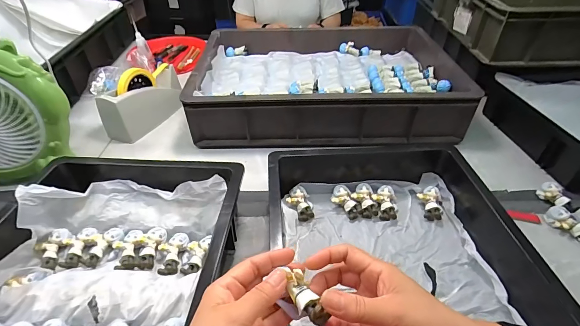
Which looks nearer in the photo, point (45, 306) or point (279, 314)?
point (279, 314)

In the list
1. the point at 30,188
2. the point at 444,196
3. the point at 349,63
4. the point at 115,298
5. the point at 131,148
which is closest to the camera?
the point at 115,298

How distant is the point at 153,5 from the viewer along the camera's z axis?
6.741 feet

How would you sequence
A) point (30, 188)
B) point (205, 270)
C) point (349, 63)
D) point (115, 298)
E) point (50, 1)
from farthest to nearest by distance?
1. point (50, 1)
2. point (349, 63)
3. point (30, 188)
4. point (115, 298)
5. point (205, 270)

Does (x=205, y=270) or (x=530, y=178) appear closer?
(x=205, y=270)

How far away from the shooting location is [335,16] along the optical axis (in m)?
1.144

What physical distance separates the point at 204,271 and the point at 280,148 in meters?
0.363

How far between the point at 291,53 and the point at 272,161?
49.0 centimetres

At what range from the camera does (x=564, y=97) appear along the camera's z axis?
0.685 meters

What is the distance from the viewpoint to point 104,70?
826 millimetres

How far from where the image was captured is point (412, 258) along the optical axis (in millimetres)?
449

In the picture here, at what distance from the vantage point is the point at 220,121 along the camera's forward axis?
61.7cm

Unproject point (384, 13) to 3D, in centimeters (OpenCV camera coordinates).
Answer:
(60.0, -95.3, 198.1)

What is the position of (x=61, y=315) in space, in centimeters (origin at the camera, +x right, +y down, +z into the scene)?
(-27.6, 18.4, 37.5)

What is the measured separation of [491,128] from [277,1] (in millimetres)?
836

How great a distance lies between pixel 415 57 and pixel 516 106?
0.286m

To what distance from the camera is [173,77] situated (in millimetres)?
750

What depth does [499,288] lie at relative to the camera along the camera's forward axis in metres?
0.384

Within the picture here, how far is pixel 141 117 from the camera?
0.668 meters

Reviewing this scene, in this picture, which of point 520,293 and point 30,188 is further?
point 30,188

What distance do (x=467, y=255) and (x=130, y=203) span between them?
1.669 feet

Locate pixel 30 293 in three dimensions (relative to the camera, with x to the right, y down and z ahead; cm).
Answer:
(-32.6, 16.4, 39.0)

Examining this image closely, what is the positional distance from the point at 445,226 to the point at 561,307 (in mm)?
181
